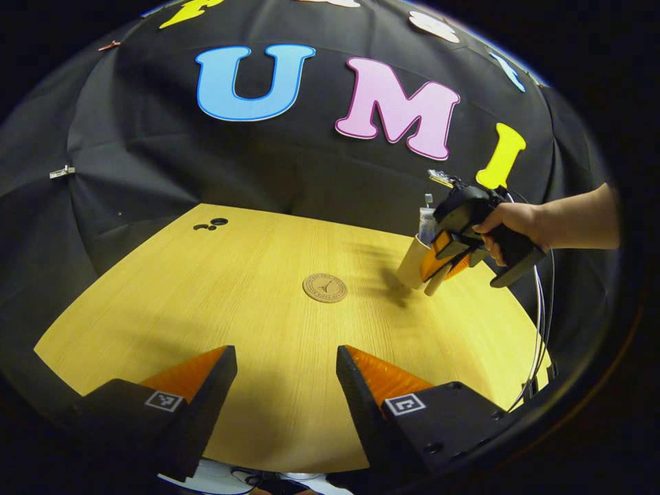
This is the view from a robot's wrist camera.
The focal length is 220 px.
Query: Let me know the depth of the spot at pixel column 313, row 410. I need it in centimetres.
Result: approx. 19.3 cm
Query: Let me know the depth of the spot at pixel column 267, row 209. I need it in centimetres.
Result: approx. 69.1 cm
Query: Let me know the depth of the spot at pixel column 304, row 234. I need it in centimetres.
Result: approx. 60.7 cm
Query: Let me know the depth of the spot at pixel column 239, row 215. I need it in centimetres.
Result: approx. 63.3 cm
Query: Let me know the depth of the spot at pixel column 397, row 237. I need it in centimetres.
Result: approx. 74.5 cm
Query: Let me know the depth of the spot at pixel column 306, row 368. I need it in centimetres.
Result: approx. 24.9 cm
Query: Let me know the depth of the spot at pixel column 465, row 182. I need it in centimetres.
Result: approx. 62.6 cm
